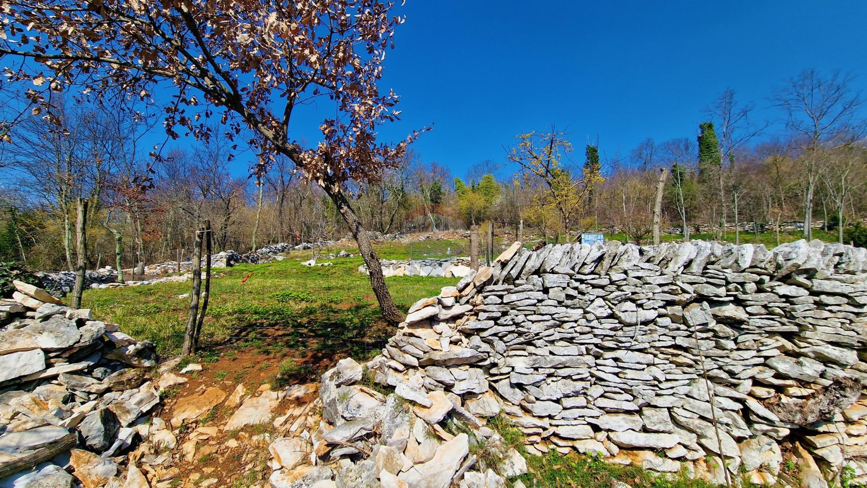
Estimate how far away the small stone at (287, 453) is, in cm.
277.0
